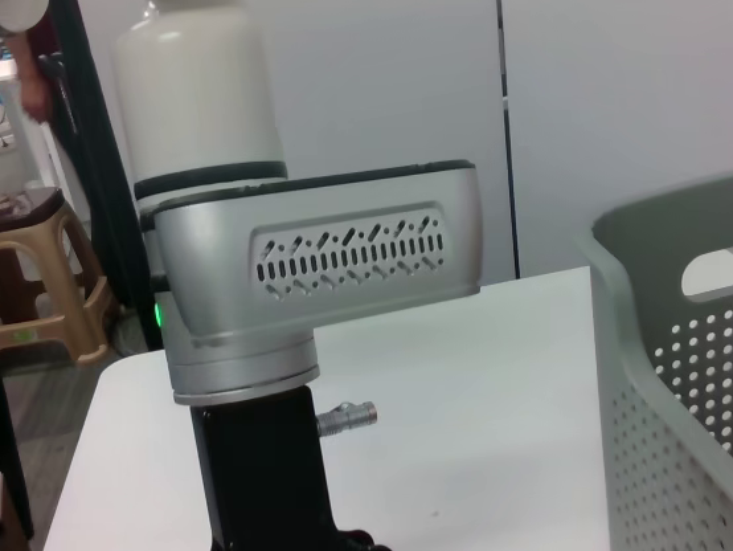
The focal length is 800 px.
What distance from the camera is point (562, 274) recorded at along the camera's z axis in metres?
0.741

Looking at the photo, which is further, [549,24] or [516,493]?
[549,24]

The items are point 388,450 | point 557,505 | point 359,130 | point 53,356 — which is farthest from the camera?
point 53,356

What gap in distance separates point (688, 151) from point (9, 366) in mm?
2107

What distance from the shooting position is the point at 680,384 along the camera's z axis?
41.9 cm

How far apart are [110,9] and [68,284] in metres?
1.632

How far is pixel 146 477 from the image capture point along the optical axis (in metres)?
0.560

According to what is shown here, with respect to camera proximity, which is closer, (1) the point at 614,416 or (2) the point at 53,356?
(1) the point at 614,416

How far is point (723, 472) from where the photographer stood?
0.255 metres

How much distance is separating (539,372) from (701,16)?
414 mm

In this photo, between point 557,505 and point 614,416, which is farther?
point 557,505

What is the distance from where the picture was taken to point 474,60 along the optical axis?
0.843 metres

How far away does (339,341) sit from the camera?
2.274ft

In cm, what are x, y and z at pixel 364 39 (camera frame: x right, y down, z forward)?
(-0.2, -24.2, 82.5)

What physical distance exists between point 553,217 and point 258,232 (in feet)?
2.236

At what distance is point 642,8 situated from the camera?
0.790m

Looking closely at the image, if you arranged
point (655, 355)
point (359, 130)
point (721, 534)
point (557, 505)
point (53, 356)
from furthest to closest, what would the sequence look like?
point (53, 356) → point (359, 130) → point (557, 505) → point (655, 355) → point (721, 534)

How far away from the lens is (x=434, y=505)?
487 millimetres

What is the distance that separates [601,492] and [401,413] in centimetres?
15.6

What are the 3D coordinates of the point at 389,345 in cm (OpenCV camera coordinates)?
(1.9, 5.8, 67.2)

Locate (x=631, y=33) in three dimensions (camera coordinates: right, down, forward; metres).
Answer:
(0.263, -0.240, 0.803)

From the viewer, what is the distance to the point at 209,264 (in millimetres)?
277

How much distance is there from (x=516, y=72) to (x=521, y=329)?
12.61 inches
